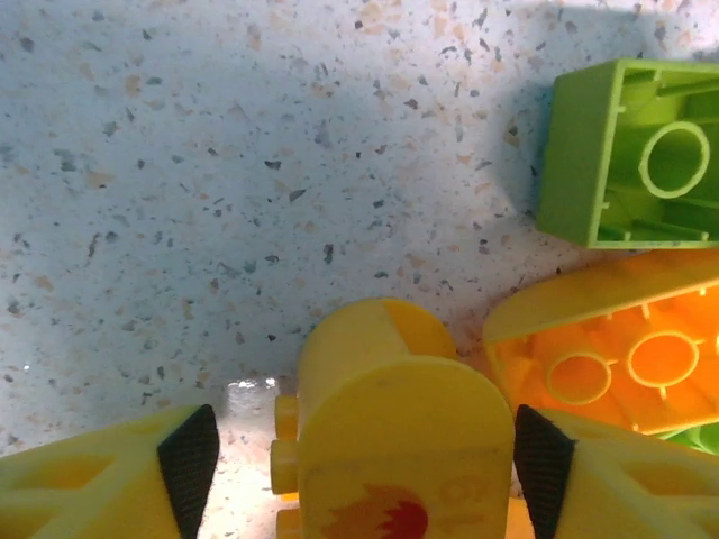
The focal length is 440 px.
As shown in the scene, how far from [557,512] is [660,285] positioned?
45 millimetres

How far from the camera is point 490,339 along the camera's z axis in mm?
91

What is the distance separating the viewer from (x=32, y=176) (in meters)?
0.084

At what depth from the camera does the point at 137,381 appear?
0.097 m

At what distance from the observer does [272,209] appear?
9.1 centimetres

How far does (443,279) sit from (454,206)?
0.017 meters

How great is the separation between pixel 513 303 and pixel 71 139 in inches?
3.83

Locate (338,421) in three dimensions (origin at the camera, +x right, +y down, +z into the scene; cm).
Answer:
(-0.3, 2.5, 7.1)

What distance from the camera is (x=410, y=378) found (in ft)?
0.232

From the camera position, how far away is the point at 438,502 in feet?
0.252

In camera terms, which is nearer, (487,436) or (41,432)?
(487,436)

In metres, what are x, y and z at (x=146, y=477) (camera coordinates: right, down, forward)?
(-0.032, 0.031, 0.065)

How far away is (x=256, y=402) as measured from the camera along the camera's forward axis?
0.102 meters

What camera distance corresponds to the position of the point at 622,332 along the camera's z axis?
0.087 m

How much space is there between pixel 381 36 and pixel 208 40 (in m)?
0.033

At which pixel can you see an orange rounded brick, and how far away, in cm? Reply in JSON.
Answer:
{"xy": [389, 427], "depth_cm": 7.2}

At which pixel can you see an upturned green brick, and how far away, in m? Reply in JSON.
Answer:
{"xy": [628, 157], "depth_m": 0.079}

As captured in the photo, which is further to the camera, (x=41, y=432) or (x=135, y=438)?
(x=41, y=432)
